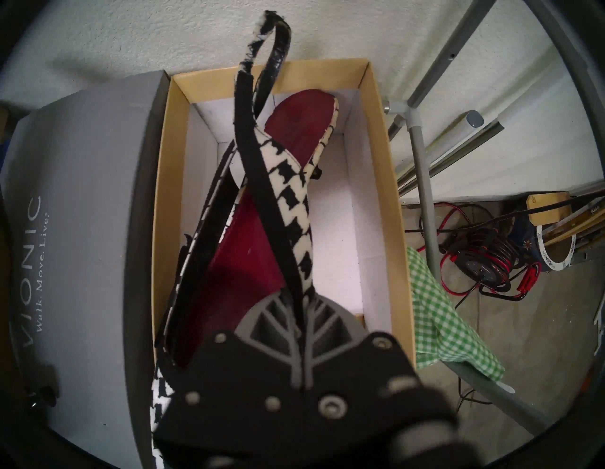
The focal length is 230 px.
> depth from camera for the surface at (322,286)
21.5 cm
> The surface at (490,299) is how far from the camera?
109.8 cm
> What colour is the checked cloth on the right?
The checked cloth is green and white.
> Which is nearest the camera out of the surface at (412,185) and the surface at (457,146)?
the surface at (457,146)
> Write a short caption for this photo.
Robot gripper holding a strap over an open shoebox
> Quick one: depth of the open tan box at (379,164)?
14.8 cm
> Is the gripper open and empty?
No, it's holding a patterned strap.
